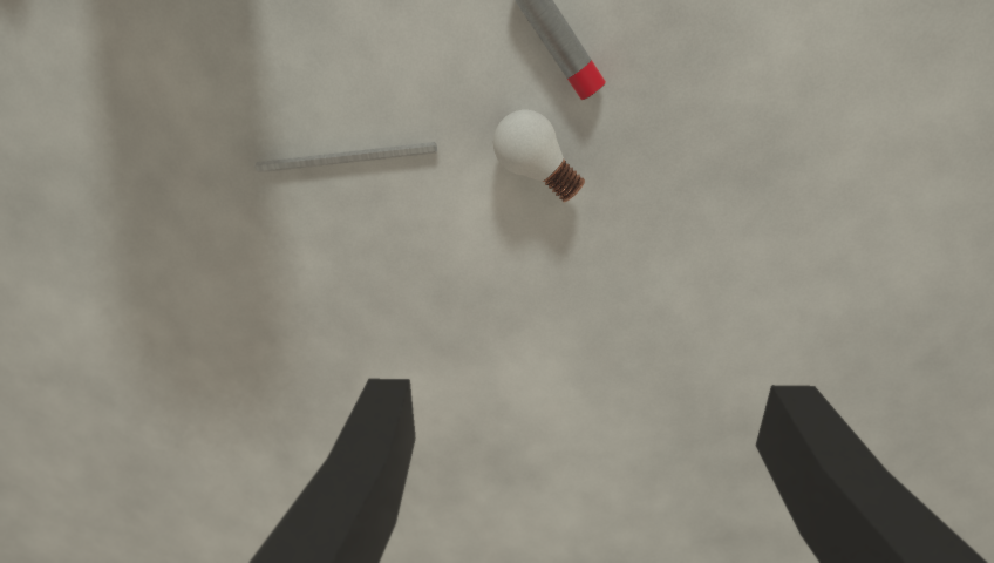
1. What is the fingertip distance to the bulb seen at (535, 153)? Tell me briefly.
About 10.9 centimeters.
2. What is the fingertip distance to the battery seen at (563, 46)? Tell me briefly.
About 13.2 centimeters.
3. What is the fingertip distance to point (113, 414)? Tell me briefly.
About 29.7 centimeters.
